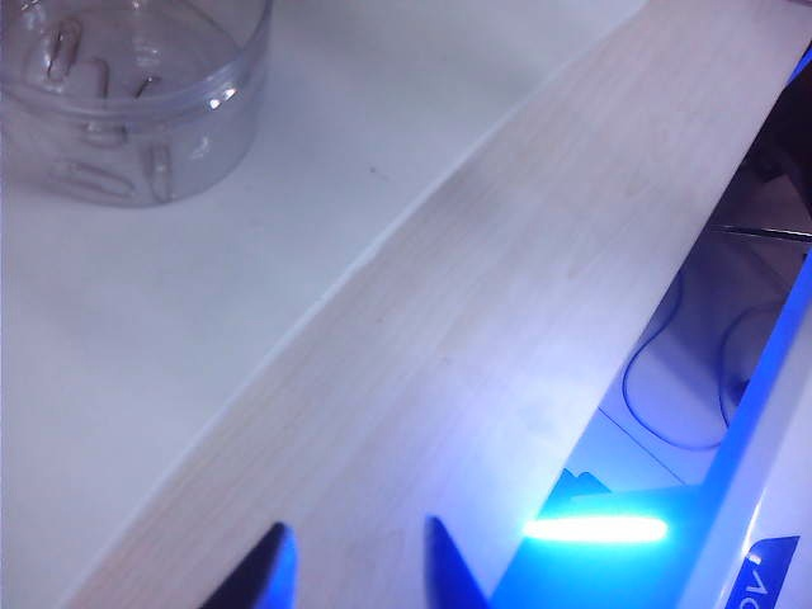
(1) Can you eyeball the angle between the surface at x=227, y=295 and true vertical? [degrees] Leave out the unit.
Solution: 90
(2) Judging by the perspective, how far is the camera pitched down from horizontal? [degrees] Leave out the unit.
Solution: 67
